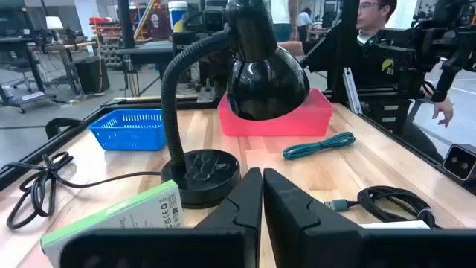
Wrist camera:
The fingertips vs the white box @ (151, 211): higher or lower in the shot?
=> higher
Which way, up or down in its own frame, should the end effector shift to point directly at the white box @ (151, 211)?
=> down
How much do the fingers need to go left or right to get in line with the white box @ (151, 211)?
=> left: 10.2 cm
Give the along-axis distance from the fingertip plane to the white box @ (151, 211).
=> roughly 10.9 cm
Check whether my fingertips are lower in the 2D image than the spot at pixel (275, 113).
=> yes
